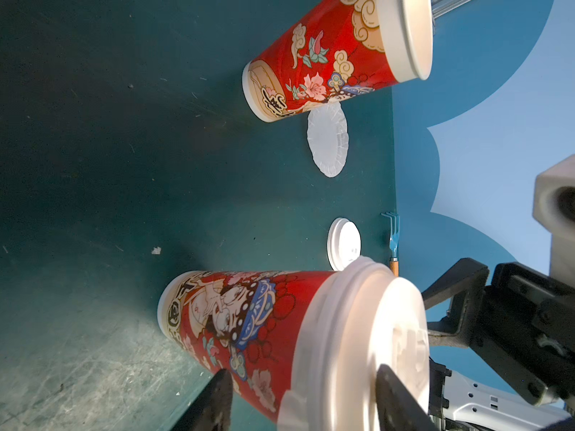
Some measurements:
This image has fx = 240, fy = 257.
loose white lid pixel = [343, 244]
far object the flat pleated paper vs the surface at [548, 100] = surface at [548, 100]
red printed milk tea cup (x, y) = [246, 316]
